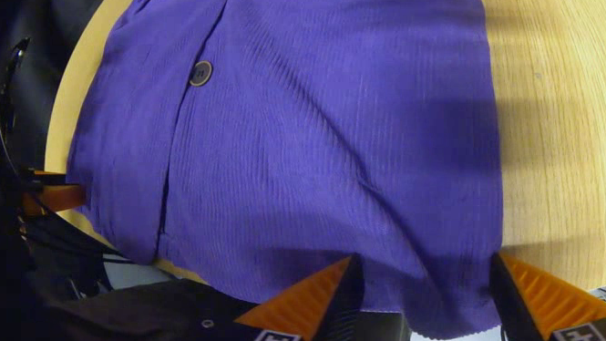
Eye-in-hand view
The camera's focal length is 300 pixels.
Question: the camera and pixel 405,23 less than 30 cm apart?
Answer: yep

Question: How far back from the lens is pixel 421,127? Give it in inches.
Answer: About 5 in from the camera.

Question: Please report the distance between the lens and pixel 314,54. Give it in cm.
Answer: Roughly 16 cm.

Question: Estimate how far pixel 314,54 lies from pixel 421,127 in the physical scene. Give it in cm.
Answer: Estimated: 8 cm.

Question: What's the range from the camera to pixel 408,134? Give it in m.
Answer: Its depth is about 0.13 m.

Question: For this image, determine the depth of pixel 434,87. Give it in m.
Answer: About 0.13 m.

